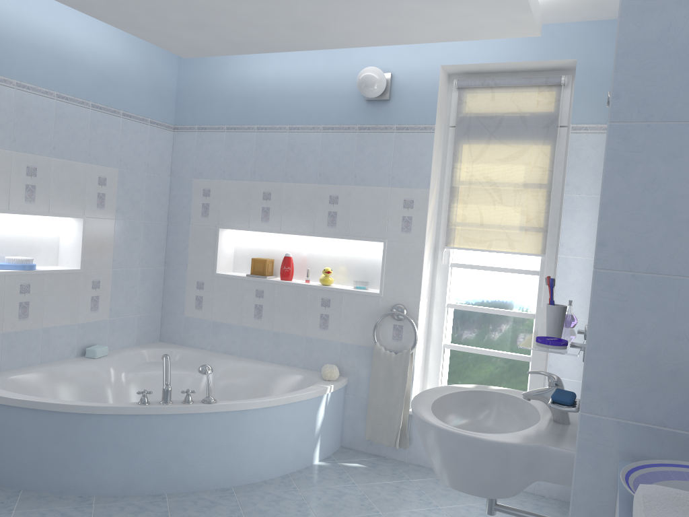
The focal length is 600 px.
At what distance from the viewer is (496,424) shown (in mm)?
2109

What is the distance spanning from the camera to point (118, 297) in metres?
4.04

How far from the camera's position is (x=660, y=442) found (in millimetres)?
1312

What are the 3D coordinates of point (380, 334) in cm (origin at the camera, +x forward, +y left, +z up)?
(371, -22, -47)

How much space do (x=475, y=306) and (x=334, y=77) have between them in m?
1.71

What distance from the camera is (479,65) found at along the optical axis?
11.4 ft

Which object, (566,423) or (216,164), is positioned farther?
(216,164)

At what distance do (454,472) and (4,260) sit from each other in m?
2.95

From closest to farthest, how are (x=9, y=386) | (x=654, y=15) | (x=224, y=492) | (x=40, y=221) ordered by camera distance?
(x=654, y=15), (x=224, y=492), (x=9, y=386), (x=40, y=221)

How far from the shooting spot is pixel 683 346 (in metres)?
1.29

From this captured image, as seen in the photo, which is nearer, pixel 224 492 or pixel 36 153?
pixel 224 492

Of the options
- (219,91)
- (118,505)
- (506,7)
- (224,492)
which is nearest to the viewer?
(506,7)

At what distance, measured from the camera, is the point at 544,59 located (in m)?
3.29

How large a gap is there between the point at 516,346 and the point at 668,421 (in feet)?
7.50

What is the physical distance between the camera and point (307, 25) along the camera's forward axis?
3022 mm

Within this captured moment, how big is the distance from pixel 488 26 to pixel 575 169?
0.93 m

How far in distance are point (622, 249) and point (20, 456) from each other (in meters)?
2.86

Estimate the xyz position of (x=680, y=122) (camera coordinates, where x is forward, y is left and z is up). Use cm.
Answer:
(129, -73, 30)

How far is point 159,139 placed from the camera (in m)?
4.25

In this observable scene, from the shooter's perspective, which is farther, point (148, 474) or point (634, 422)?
point (148, 474)

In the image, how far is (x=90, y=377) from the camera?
364 cm

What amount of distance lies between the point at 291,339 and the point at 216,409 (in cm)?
102

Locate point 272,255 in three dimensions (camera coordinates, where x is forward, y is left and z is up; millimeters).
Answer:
(4254, 511, 22)
